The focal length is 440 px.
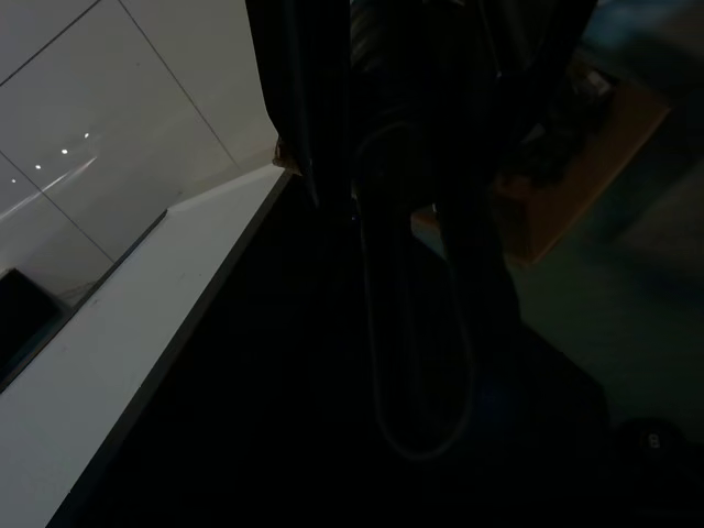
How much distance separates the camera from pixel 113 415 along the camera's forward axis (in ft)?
1.295

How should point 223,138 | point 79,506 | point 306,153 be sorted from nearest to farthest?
point 306,153 → point 79,506 → point 223,138

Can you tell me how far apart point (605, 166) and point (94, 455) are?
646mm

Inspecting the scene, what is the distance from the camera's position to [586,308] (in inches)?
33.83

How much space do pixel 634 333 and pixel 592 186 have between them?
45.6cm

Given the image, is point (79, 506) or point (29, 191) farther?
point (29, 191)

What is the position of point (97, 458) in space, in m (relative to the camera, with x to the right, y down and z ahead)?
(-0.210, 0.154, 0.356)

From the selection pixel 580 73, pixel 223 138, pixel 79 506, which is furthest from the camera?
pixel 223 138

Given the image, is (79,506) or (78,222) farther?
(78,222)

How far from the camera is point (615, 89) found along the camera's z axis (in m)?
0.570

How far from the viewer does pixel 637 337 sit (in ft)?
2.860

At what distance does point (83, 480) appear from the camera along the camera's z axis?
1.120 ft

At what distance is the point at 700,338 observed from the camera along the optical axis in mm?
847

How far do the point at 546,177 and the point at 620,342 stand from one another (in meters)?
0.450

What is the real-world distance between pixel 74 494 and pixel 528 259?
606mm

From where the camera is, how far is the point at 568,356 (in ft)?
3.098

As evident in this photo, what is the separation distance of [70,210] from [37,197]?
0.254 feet

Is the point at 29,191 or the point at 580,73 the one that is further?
the point at 29,191

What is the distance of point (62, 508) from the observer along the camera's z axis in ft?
1.067

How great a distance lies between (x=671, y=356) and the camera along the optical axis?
88.1 centimetres

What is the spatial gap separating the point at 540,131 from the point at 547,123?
0.015 m

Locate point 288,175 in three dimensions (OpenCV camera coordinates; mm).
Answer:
(-98, -151, 684)

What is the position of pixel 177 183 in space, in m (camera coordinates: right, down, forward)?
(-0.348, -0.178, 0.870)
